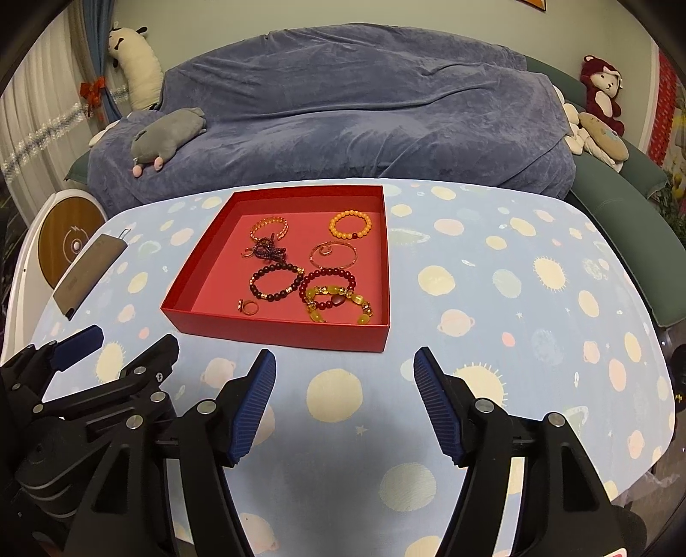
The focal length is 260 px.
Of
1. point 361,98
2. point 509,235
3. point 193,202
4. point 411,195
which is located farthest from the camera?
point 361,98

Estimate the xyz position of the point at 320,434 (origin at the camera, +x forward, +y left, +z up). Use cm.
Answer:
(20.9, 2.1, -12.9)

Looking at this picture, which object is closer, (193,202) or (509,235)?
(509,235)

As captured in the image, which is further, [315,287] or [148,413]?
[315,287]

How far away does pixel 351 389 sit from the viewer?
23.7 centimetres

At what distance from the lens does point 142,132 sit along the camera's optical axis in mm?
747

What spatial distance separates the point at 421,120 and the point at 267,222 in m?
0.908

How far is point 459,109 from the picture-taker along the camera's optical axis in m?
0.908

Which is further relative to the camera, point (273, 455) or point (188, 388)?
point (188, 388)

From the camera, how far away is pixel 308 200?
1.307 ft

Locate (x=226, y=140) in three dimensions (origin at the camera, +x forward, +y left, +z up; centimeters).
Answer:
(90.3, 49.2, 61.3)

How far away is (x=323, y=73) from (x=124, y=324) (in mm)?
1258

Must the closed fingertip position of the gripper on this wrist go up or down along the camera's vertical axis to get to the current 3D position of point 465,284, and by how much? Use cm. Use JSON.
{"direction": "up", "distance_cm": 4.1}

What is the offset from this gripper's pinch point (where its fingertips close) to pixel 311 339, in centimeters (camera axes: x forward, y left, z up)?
(11.7, 3.3, -1.2)

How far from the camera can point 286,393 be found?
235mm

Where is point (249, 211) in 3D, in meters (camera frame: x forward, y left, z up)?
(0.418, 0.162, 0.129)

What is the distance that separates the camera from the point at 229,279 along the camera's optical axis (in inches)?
13.00

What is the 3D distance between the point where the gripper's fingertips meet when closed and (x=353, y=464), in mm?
129

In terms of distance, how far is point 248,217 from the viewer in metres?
0.418

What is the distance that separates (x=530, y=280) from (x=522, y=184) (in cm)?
77.7

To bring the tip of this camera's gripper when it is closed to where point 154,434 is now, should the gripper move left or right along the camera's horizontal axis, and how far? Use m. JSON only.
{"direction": "left", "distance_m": 0.065}

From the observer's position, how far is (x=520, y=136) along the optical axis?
78.8 cm

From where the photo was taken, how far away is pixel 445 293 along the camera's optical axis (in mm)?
300

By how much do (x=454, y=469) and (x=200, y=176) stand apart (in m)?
1.099

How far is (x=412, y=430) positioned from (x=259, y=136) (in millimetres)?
1060

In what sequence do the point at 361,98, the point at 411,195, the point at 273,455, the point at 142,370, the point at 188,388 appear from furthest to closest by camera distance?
1. the point at 361,98
2. the point at 411,195
3. the point at 188,388
4. the point at 273,455
5. the point at 142,370

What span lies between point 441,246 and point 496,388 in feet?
0.675
